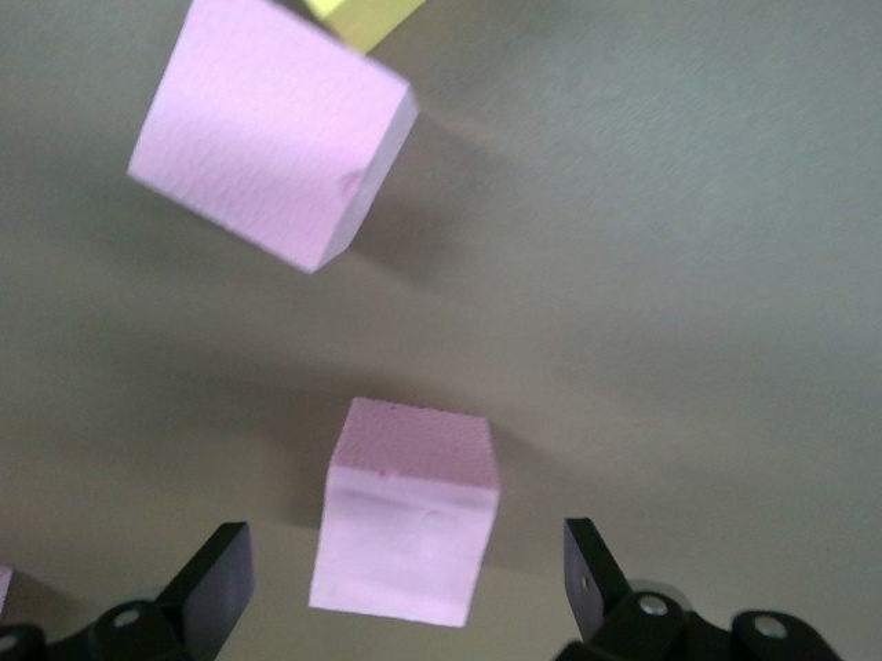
how far to the pink foam cube at x=407, y=532 from gripper tips in each direction
In mm, please. Answer in JSON. Count right and up and forward as positive. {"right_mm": -2, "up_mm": -12, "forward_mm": 20}
